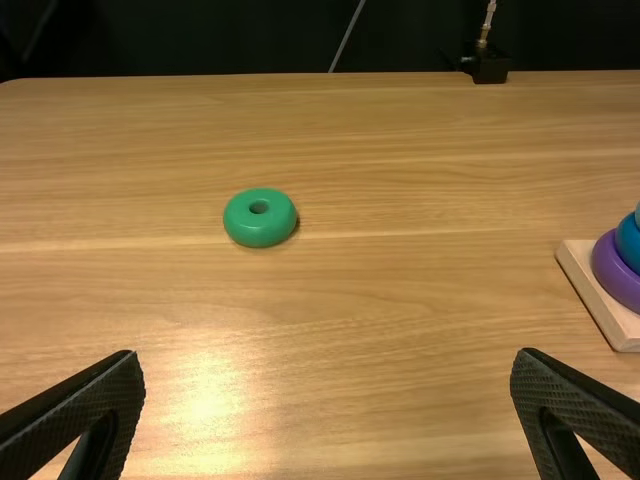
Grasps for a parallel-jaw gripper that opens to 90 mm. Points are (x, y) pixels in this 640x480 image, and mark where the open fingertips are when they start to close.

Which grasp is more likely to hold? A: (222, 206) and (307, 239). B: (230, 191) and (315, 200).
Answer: A

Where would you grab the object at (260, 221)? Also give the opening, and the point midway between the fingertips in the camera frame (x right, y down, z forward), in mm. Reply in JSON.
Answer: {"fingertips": [[211, 229], [309, 217]], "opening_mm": 79, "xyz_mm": [-50, -12, 317]}

